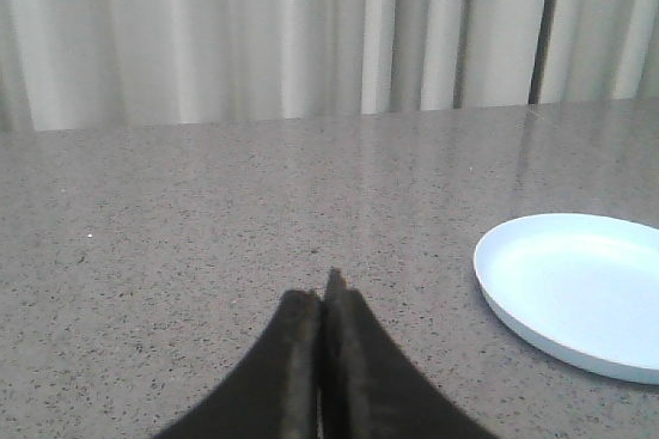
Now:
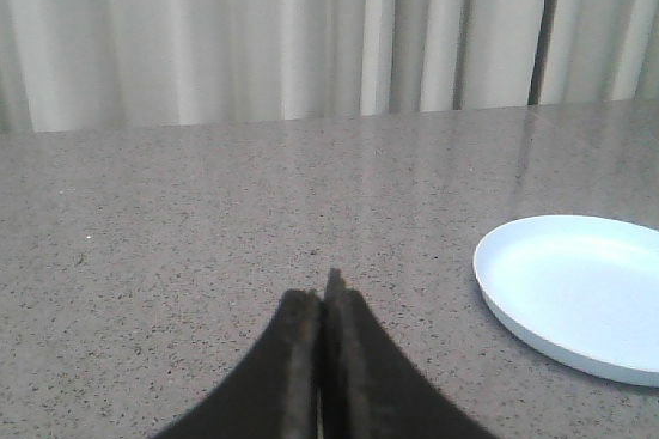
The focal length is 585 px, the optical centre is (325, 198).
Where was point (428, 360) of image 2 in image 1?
[429, 358]
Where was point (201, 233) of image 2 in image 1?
[202, 232]
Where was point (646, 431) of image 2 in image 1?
[645, 428]
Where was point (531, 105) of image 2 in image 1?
[532, 104]
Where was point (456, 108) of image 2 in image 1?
[456, 107]
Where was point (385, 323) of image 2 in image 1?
[386, 321]
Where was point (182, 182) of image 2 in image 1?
[183, 181]
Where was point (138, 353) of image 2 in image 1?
[139, 350]
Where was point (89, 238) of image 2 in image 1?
[90, 237]
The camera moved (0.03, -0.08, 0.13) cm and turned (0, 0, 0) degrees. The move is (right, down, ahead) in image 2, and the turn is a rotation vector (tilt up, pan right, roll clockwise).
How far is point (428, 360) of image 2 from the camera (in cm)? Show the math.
Same point in image 1: (429, 358)
Lens distortion: small
With the camera's turn undone = (429, 358) rotated by (0, 0, 0) degrees = (429, 358)
Disparity in y = 358 - 360 = -2 px, too small to triangulate
Depth by eye ≈ 35.7 cm
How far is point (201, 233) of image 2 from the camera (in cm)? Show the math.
Same point in image 1: (202, 232)
Lens distortion: small
With the camera's turn undone = (202, 232) rotated by (0, 0, 0) degrees = (202, 232)
Disparity in x = 202 - 201 = 1 px, too small to triangulate
Depth by eye ≈ 49.5 cm
